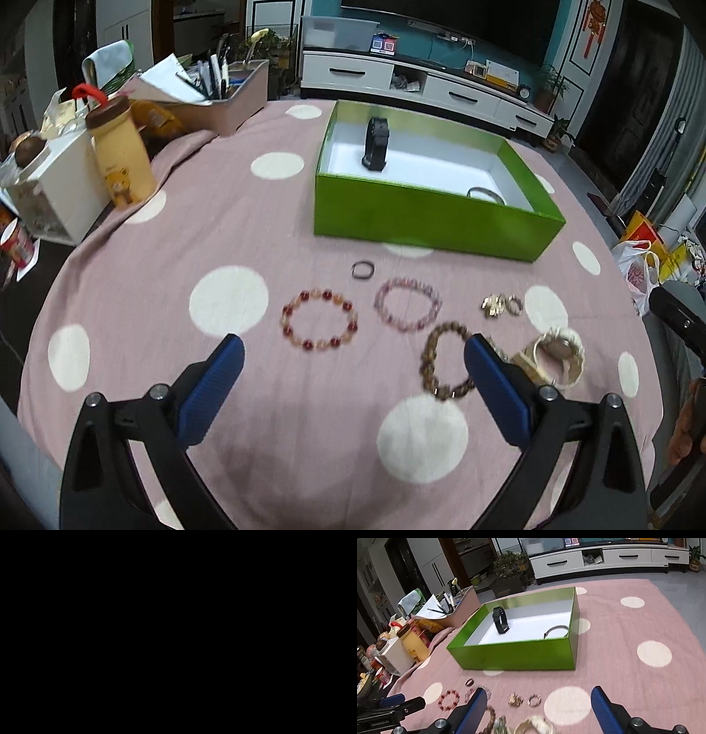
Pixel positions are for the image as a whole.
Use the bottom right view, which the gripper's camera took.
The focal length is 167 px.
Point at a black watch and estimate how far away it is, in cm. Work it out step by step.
Location: (501, 620)
Edge pixels: (497, 606), (503, 633)
Apparent span = sqrt((503 - 497)^2 + (633 - 606)^2) = 28 px
Actual span: about 7.6 cm
Depth = focal length * actual span / apparent span = 167 * 7.6 / 28 = 45.3 cm
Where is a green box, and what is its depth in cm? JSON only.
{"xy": [515, 654], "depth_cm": 29.3}
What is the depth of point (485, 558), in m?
3.417
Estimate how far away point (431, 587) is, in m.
2.628
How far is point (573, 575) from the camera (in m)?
1.815
